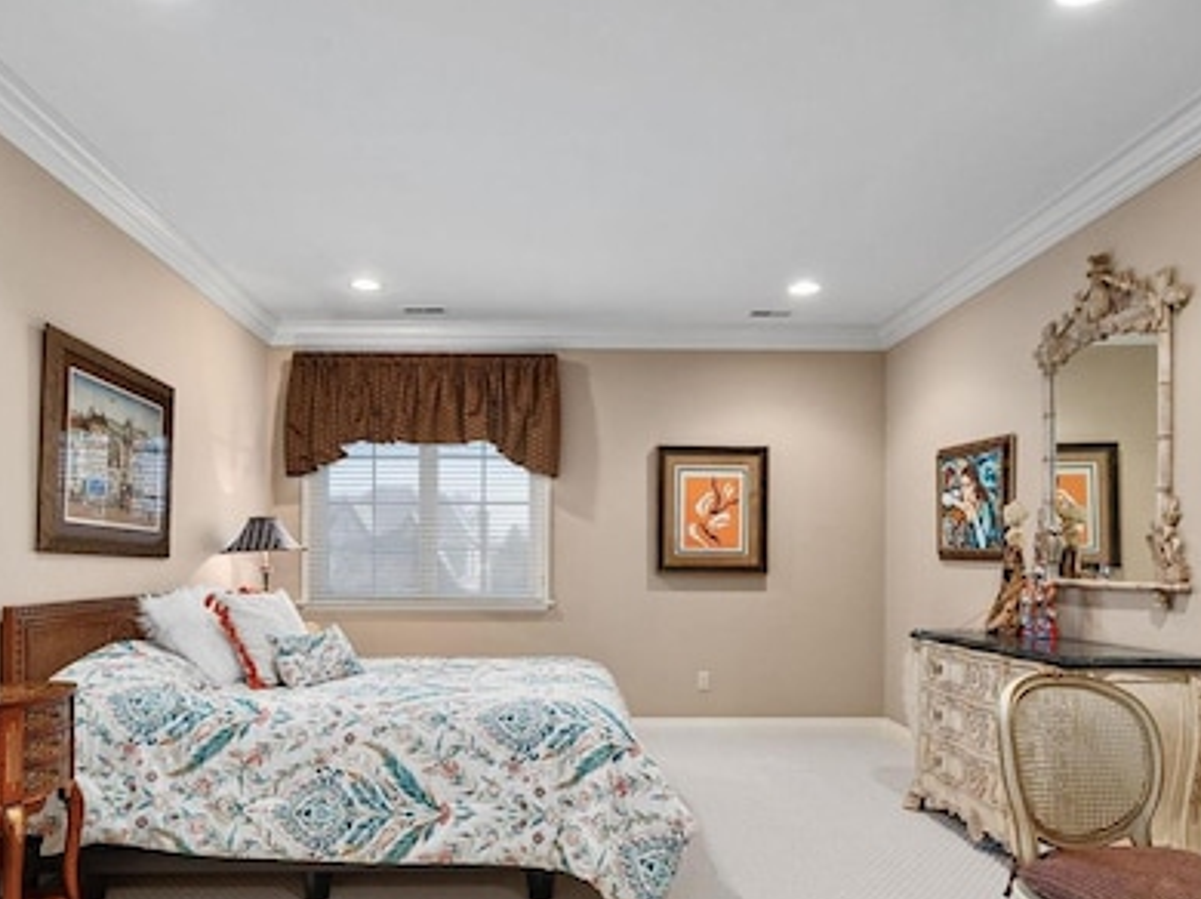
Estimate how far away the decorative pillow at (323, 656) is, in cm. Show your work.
Edges: (275, 668), (355, 649)
True size ≈ 36.1 cm
Size in the image = √((355 - 275)² + (668 - 649)²) = 82 px
Focal length ≈ 810 px
Distance from the camera = focal length × true size / size in the image = 810 × 36.1 / 82 = 356.6 cm
